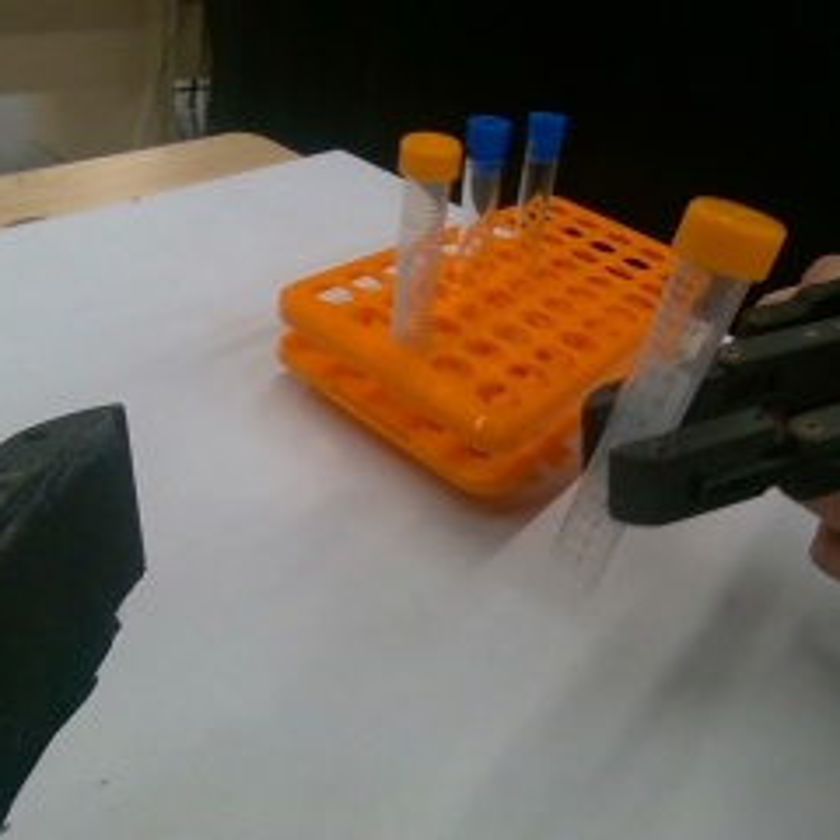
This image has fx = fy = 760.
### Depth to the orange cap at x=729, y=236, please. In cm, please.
Approx. 15.4 centimetres.

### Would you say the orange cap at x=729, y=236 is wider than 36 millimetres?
No.

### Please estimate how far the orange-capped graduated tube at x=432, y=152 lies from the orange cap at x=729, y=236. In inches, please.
Approx. 5.2 inches.

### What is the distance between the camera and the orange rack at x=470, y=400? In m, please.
Approx. 0.288 metres.

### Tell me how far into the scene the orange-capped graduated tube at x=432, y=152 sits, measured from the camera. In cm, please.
Approx. 25.9 centimetres.

